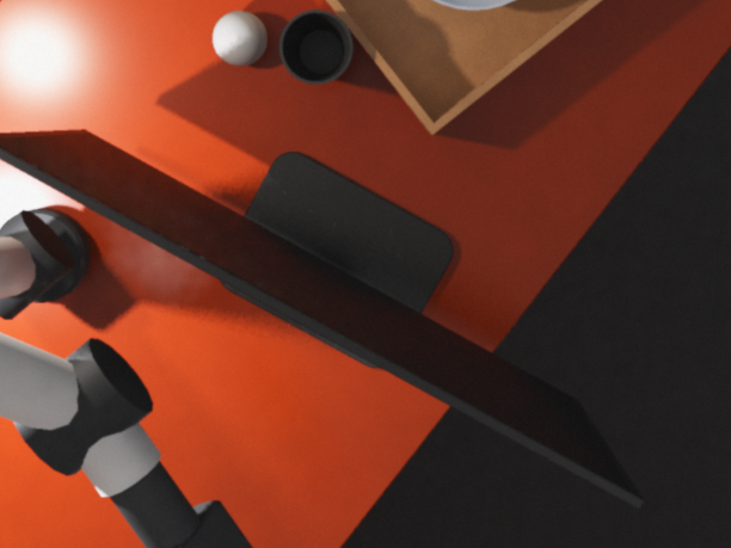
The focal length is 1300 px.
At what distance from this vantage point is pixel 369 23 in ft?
4.552

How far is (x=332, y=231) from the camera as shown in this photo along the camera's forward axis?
1.408 m

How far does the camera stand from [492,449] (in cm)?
228.3

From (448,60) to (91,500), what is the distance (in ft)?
2.061

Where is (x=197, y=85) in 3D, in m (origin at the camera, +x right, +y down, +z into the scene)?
(-0.180, -0.203, 1.402)

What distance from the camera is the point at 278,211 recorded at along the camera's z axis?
1406 millimetres

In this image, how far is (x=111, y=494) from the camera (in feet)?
3.443

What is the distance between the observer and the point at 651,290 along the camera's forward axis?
2244mm

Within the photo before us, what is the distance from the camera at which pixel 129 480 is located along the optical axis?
41.07 inches

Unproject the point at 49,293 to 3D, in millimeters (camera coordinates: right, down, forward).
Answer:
(-339, 20, 1397)

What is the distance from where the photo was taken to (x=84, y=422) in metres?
1.019

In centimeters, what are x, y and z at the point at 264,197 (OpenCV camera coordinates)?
(-10.9, -8.2, 140.5)

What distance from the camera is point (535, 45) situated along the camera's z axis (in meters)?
1.316

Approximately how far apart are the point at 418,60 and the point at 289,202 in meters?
0.205
